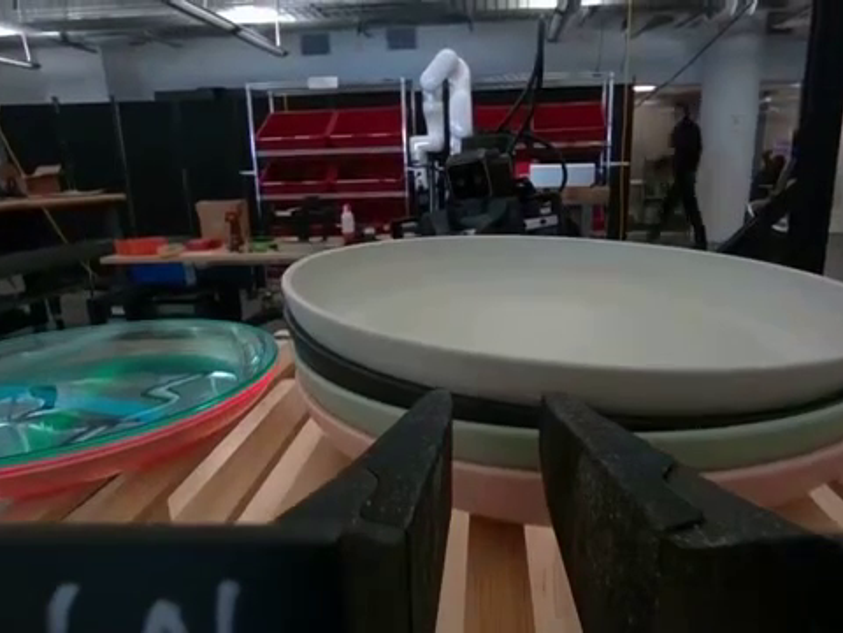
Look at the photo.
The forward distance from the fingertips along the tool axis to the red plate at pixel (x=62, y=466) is 1.8 inches.
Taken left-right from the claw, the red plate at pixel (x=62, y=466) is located 4.9 inches left.
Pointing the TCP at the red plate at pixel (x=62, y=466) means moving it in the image down.
